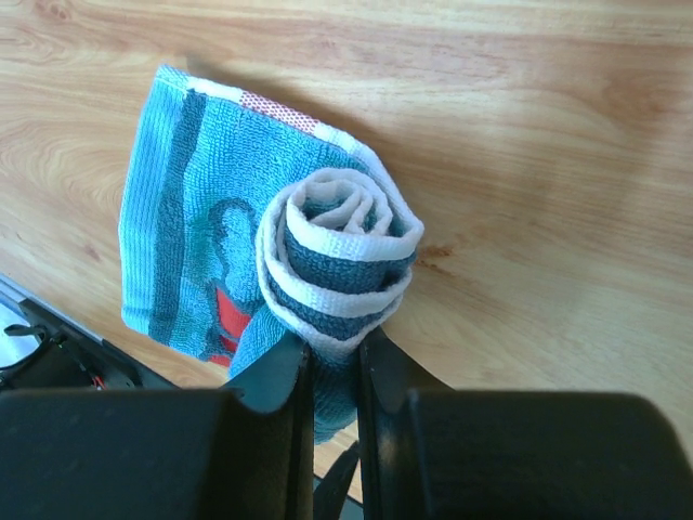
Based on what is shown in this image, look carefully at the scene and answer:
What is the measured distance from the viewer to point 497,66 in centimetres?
10.3

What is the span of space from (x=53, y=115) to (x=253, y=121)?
163 millimetres

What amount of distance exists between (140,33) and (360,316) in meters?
0.14

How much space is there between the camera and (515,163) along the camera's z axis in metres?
0.11

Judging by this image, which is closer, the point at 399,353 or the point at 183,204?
the point at 399,353

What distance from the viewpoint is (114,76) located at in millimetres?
186

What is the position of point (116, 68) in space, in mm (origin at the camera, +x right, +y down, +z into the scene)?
(-99, -83, 182)

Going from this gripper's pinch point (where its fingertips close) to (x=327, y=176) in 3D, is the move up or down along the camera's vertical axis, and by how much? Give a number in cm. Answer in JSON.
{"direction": "up", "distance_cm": 4.4}

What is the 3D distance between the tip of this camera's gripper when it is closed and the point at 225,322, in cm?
6.7

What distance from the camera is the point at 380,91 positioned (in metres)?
0.12

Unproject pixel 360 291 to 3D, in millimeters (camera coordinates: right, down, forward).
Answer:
(5, 9, 107)

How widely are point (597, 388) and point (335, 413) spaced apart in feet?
0.28

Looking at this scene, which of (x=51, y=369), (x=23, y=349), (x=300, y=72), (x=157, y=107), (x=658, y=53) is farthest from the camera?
(x=23, y=349)

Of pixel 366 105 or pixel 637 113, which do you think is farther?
pixel 366 105

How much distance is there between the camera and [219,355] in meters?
0.20

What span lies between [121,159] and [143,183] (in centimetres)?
6.4

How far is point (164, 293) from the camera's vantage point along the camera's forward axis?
19.2cm

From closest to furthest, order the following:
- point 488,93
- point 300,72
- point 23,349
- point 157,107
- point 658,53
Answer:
point 658,53, point 488,93, point 300,72, point 157,107, point 23,349

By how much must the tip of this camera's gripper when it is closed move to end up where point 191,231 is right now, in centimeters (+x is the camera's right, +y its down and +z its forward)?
(-6.1, -3.1, 2.4)

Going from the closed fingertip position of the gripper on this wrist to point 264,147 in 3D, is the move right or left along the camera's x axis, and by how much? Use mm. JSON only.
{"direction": "left", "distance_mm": 25}

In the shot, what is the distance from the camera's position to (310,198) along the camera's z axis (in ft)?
0.38

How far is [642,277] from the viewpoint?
109 mm

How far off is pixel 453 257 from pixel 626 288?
49 mm

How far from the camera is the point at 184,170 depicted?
0.16 metres

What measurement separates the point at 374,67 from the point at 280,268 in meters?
0.06

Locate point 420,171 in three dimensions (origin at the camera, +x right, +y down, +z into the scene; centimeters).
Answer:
(2.4, -2.6, 12.8)

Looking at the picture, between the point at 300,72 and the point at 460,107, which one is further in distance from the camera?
the point at 300,72
